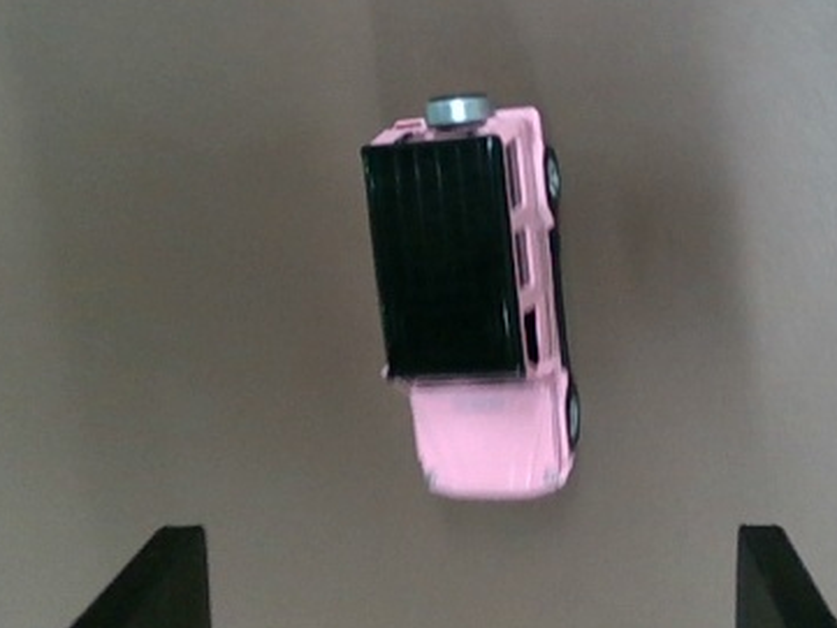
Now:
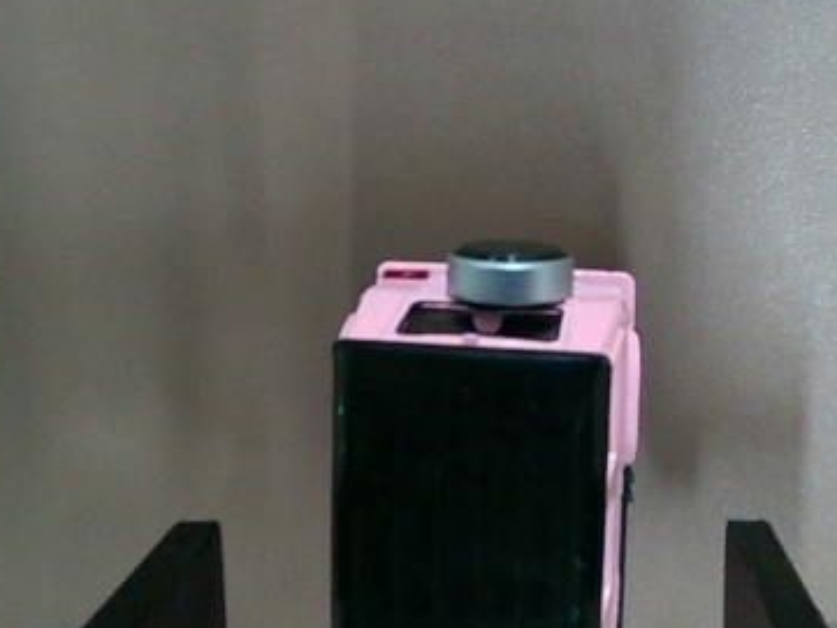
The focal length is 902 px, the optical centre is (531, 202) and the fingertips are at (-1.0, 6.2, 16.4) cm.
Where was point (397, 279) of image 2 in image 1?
[403, 127]
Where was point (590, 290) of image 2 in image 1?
[506, 115]
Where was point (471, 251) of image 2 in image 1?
[436, 98]
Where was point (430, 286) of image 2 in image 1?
[419, 126]
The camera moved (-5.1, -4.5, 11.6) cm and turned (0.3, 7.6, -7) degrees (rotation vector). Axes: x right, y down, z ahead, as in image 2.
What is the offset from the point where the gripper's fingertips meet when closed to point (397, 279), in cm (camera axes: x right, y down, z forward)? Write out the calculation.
Same point in image 1: (403, 127)
Lens distortion: small
Without the rotation = (403, 127) rotated by (-0.3, -7.6, 7) degrees = (288, 107)
Disparity in y = 107 - 279 = -172 px
Pixels from centre = 107 - 202 = -95 px
Depth = (focal length × move down - pixels from centre × move ahead) / disparity = (902 × (-4.5) - (-95) × 11.6) / (-172) = (-4059 - (-1102)) / (-172) = -2957 / (-172) = 17.2 cm
Right of the camera = (x - centre x) × depth / focal length = (397 - 531) × 17.2 / 902 = -2.6 cm
Down from the camera = (y - centre y) × depth / focal length = (279 - 202) × 17.2 / 902 = 1.5 cm
Offset = (right, down, depth) - fingertips = (-2.6, 1.5, 17.2) - (-1.0, 6.2, 16.4) = (-1.6, -4.7, 0.8) cm
Is that point where the fingertips would close? no
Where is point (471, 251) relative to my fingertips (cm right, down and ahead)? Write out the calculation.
Same point in image 1: (436, 98)
Lens distortion: small
Without the rotation = (436, 98) rotated by (-0.3, -7.6, 7) degrees = (327, 82)
Disparity in y = 82 - 251 = -169 px
Pixels from centre = 82 - 202 = -120 px
Depth = (focal length × move down - pixels from centre × move ahead) / disparity = (902 × (-4.5) - (-120) × 11.6) / (-169) = (-4059 - (-1392)) / (-169) = -2667 / (-169) = 15.8 cm
Right of the camera = (x - centre x) × depth / focal length = (471 - 531) × 15.8 / 902 = -1.1 cm
Down from the camera = (y - centre y) × depth / focal length = (251 - 202) × 15.8 / 902 = 0.9 cm
Offset = (right, down, depth) - fingertips = (-1.1, 0.9, 15.8) - (-1.0, 6.2, 16.4) = (-0.1, -5.3, -0.6) cm
Is that point where the fingertips would close? no
